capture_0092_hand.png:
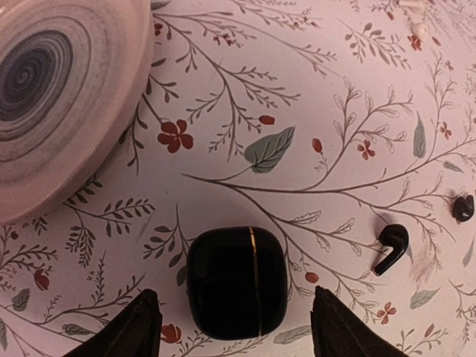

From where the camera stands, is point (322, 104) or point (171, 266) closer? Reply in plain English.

Looks like point (171, 266).

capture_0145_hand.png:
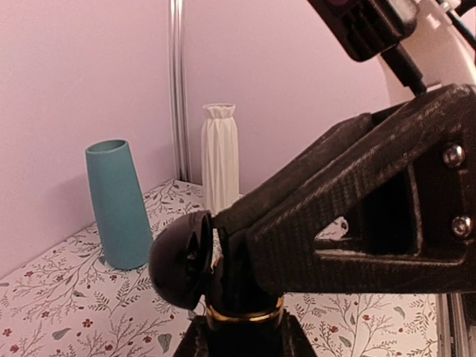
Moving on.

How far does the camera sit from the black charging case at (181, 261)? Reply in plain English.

It's 2.7 inches away.

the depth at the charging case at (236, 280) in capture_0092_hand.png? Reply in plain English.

About 3.8 inches from the camera.

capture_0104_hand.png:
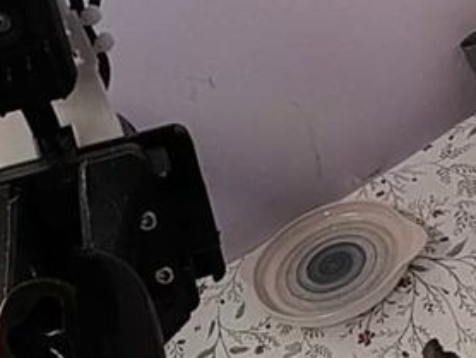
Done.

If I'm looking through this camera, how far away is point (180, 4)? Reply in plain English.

Point (180, 4) sits about 26.8 inches away.

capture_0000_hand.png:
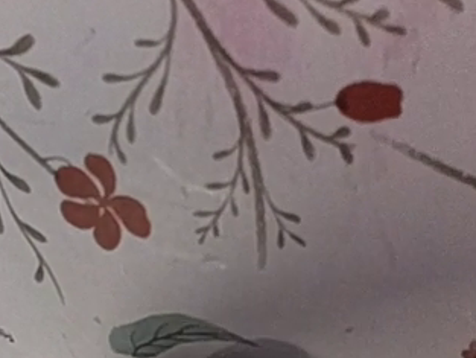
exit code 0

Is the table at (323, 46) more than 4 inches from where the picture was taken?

No

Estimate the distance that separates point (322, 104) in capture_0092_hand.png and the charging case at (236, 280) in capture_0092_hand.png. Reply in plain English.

Around 4.2 inches.

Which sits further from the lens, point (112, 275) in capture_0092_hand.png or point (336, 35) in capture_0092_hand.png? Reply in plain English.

I think point (336, 35) in capture_0092_hand.png.

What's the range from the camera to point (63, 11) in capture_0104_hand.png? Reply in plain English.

Depth: 7.1 inches.

